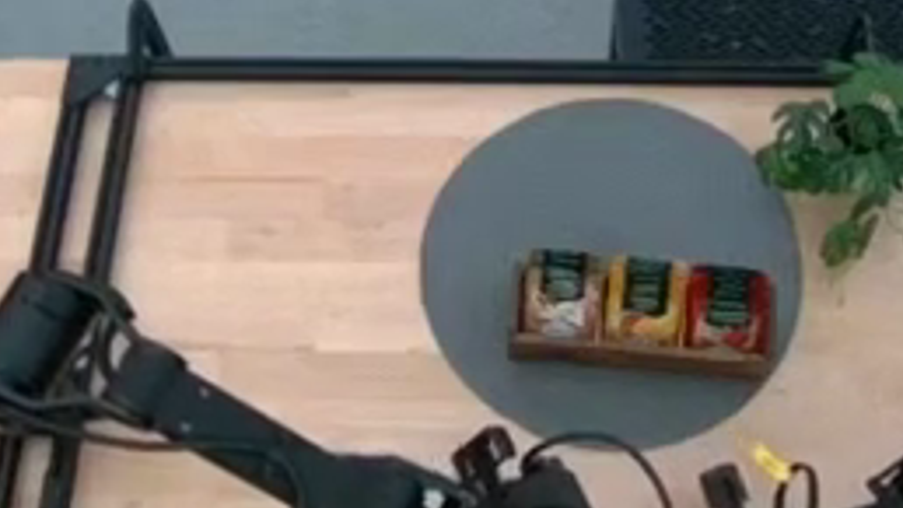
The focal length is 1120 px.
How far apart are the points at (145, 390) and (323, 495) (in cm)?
13.7
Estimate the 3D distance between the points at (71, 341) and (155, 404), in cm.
7.7
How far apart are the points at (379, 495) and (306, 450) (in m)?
0.06
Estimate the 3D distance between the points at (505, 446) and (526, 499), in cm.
6.8
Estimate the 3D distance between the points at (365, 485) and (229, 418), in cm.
10.4
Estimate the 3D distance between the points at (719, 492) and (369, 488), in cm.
29.0
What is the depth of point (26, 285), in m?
0.69
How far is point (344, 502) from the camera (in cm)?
73.3
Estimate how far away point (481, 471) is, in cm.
90.2
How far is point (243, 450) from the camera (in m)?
0.70
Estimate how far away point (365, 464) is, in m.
0.74
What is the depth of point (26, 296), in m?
0.69
